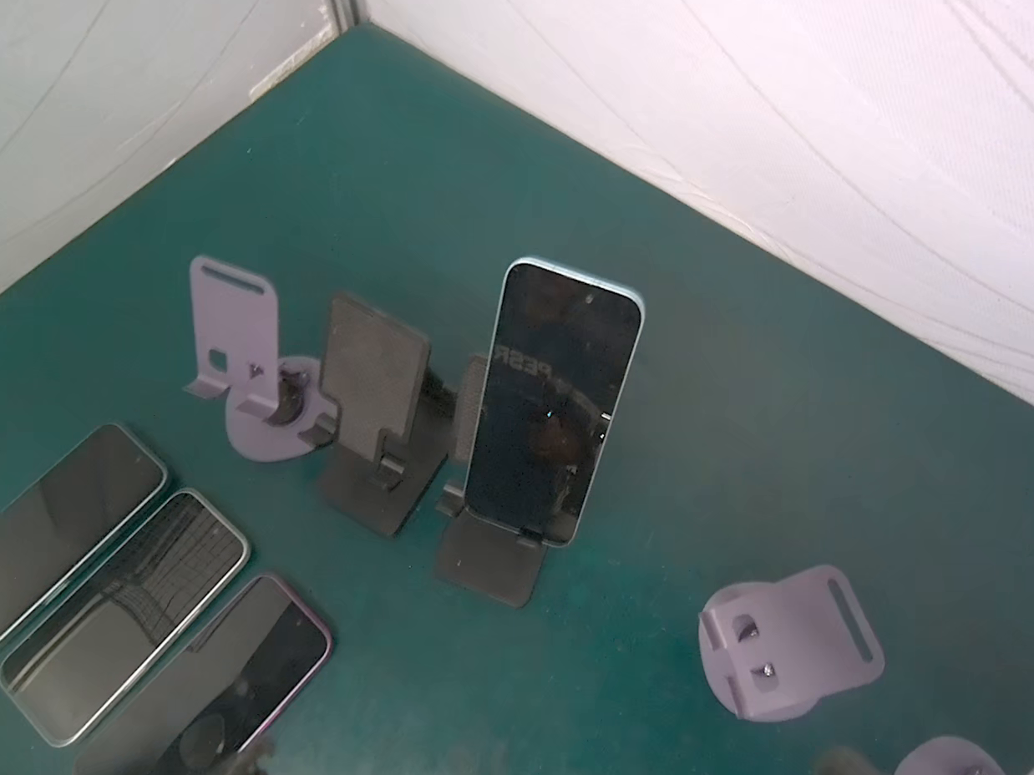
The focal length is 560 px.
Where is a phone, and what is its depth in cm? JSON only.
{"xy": [567, 326], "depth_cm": 27.5}
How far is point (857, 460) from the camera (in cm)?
43.2
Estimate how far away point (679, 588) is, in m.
0.389
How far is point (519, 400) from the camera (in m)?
0.299
